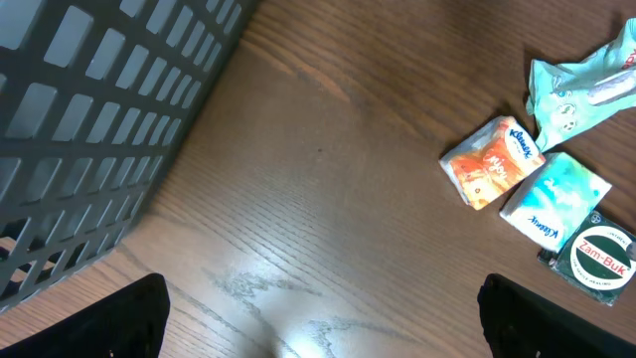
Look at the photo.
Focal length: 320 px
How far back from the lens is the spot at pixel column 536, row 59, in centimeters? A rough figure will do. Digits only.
30

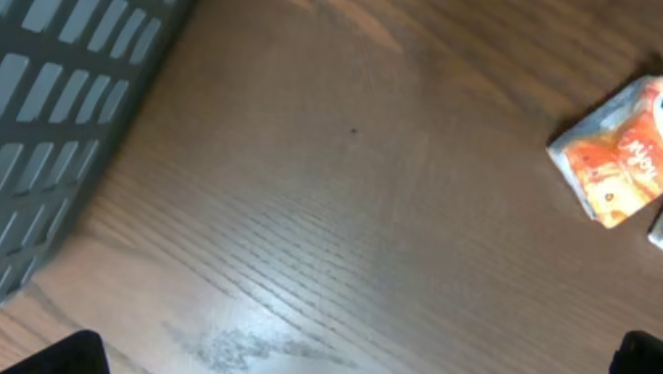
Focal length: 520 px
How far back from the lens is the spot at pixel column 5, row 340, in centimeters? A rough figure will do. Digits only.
34

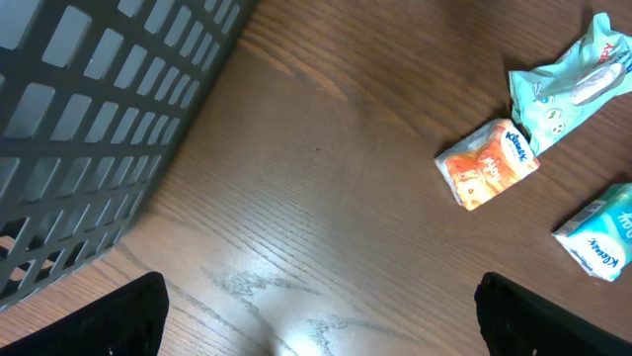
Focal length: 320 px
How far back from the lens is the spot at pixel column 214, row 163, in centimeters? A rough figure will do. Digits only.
32

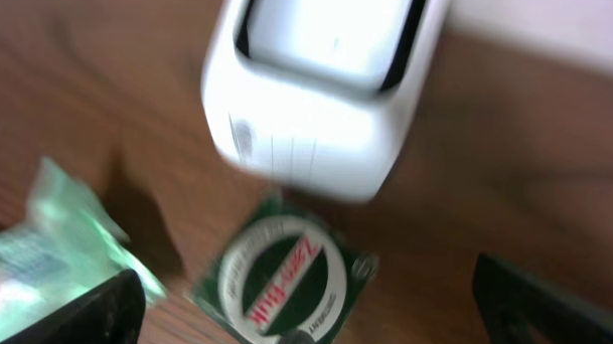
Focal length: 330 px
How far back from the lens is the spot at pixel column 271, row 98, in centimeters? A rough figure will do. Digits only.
14

